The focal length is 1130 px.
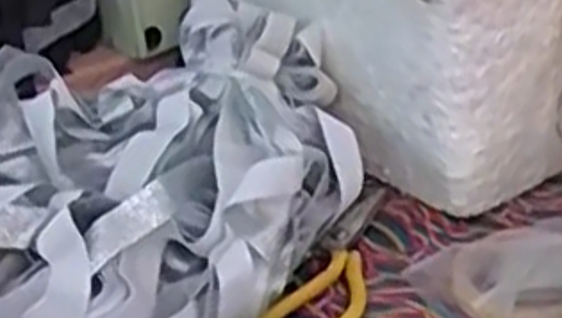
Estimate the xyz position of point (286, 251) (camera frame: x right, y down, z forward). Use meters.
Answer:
(0.003, 0.056, 0.698)

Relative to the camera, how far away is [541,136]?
82.9 centimetres

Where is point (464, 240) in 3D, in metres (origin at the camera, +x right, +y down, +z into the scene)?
(0.125, 0.055, 0.768)

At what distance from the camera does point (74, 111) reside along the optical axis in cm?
79.4

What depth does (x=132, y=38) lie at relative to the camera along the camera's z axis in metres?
1.048

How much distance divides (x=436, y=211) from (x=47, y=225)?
29.2 cm

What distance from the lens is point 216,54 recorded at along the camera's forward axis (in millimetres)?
852

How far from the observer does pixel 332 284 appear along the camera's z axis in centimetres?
74.8

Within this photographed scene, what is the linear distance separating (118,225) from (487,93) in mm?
271

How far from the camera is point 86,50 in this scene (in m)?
1.059

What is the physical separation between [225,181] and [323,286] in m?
0.100

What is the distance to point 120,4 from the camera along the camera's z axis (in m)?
1.037

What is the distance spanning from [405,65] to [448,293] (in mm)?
165

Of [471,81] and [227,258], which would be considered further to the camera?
[471,81]

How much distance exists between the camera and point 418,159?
2.682 feet

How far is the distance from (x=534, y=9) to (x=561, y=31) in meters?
0.034

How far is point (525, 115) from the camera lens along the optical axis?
804mm

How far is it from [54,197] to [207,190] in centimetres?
9.7

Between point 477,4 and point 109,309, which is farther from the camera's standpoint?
point 477,4

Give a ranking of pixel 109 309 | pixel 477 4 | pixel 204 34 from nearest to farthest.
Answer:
pixel 109 309, pixel 477 4, pixel 204 34

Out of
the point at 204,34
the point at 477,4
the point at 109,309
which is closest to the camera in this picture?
the point at 109,309

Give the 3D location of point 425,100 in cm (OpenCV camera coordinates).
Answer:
(10.1, -4.0, 78.6)
